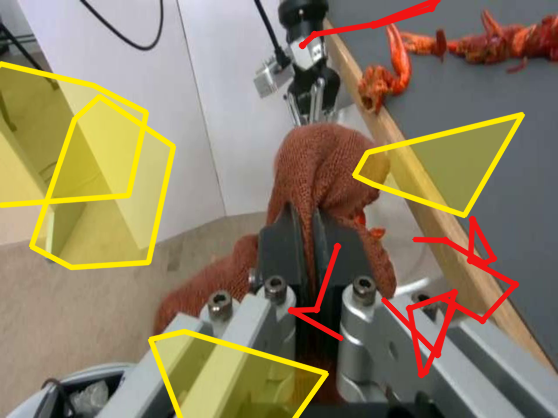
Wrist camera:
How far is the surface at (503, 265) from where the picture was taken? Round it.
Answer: approx. 6 inches
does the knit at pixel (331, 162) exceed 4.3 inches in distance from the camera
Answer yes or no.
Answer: yes
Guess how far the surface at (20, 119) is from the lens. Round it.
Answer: approx. 83 inches
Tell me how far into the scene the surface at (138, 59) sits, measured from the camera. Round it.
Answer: approx. 35 inches
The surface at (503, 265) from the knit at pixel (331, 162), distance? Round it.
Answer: approx. 5 inches
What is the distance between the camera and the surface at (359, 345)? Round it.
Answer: approx. 3 inches
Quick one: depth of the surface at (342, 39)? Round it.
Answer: approx. 15 inches
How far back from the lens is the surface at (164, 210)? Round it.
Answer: approx. 47 inches
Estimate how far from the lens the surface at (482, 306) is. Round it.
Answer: approx. 6 inches
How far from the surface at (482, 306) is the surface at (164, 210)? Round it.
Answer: approx. 47 inches
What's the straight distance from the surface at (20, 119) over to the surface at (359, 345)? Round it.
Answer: approx. 113 inches
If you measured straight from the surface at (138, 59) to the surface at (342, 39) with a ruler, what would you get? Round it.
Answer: approx. 30 inches
